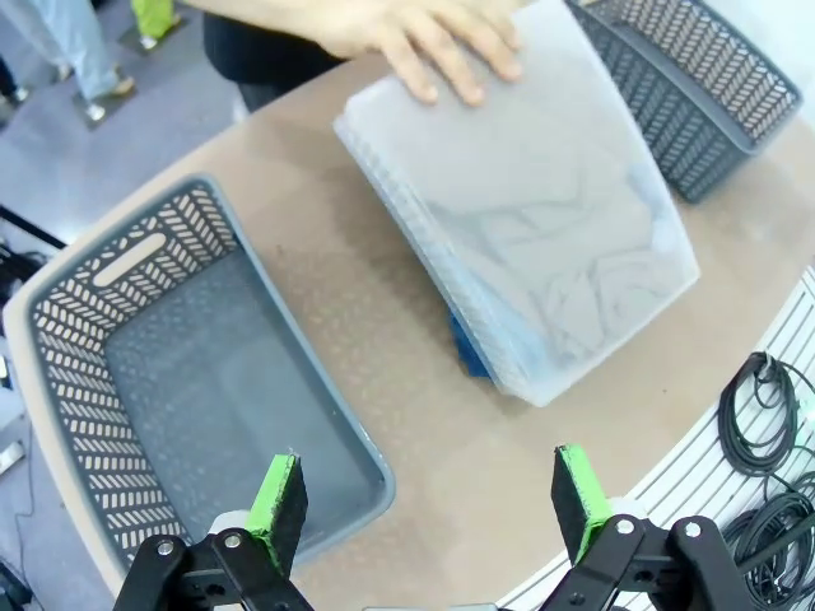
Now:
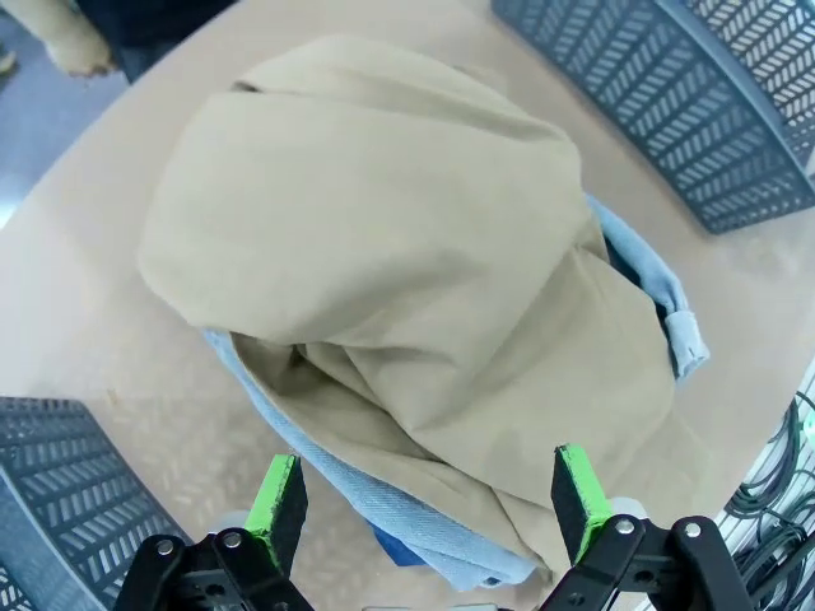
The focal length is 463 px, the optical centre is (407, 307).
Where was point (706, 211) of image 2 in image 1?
[682, 185]
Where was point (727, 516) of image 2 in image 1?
[734, 471]
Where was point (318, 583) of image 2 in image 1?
[405, 392]
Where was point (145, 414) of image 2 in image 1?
[303, 261]
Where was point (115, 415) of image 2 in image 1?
[278, 261]
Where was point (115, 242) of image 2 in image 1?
[299, 161]
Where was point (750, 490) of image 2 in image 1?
[753, 449]
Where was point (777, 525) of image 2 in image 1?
[784, 492]
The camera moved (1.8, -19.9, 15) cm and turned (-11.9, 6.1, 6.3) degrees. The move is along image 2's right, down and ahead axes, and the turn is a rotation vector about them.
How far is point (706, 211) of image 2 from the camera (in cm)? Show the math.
Same point in image 1: (682, 185)
Lens distortion: too large to triangulate
Estimated depth ≈ 31.1 cm
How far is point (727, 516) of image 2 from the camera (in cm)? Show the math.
Same point in image 1: (734, 471)
Lens distortion: too large to triangulate
Estimated depth ≈ 45.0 cm
